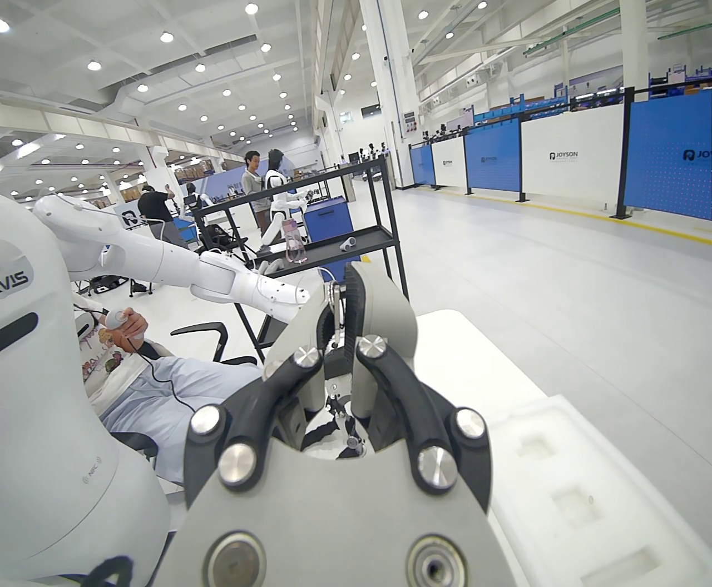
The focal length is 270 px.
**Report the depth value at the point at column 148, row 77.**
The point at column 148, row 77 lies at roughly 4.43 m from the camera.

**Report the depth value at the point at column 311, row 130.**
The point at column 311, row 130 lies at roughly 6.35 m from the camera.

**Report the depth value at the point at column 243, row 93.**
The point at column 243, row 93 lies at roughly 5.89 m from the camera.

**Report the depth value at the point at column 514, row 183.**
The point at column 514, row 183 lies at roughly 3.79 m from the camera.

**Report the depth value at the point at column 490, row 160.**
The point at column 490, row 160 lies at roughly 4.07 m from the camera.

